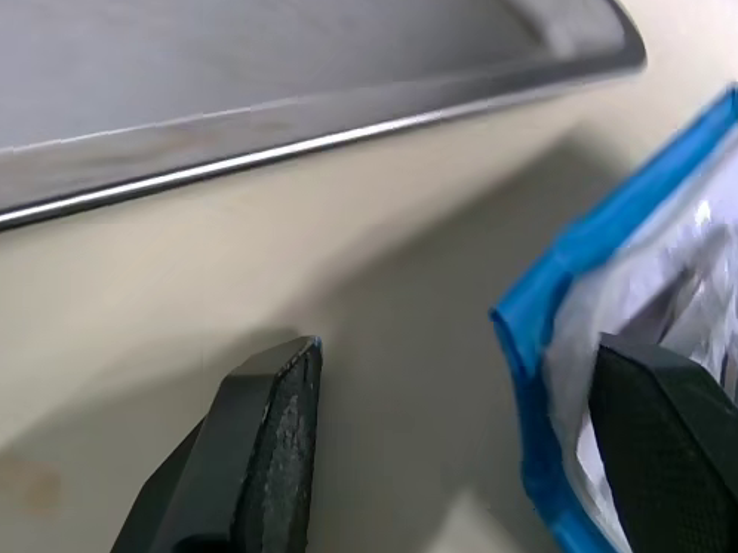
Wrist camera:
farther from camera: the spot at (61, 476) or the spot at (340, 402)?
the spot at (340, 402)
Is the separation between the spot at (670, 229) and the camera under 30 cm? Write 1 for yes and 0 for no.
1
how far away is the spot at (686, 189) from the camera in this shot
I'd say 12.9 cm.
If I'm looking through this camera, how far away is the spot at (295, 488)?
I'd estimate 7.4 cm.
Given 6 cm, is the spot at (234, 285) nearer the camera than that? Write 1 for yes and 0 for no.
0
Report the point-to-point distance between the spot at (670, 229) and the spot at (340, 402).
Close to 7.8 cm.
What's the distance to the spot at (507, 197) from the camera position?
Depth: 15.8 cm.
